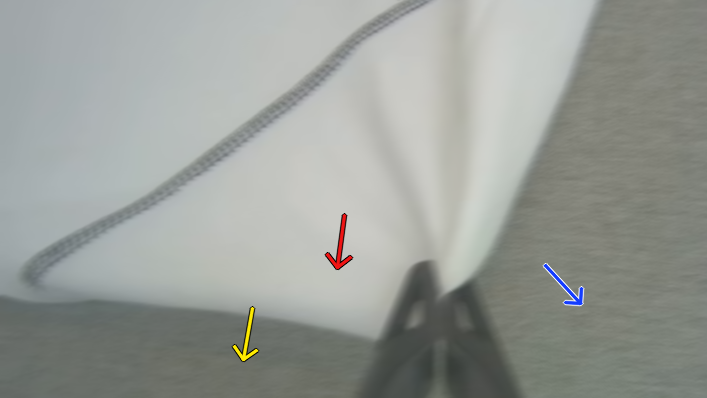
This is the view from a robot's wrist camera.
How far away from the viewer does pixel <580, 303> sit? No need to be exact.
0.14 m.
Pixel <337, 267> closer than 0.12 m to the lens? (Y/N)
N
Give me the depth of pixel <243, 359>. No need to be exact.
About 0.16 m.
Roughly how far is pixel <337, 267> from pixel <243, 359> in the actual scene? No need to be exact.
It's about 0.05 m.
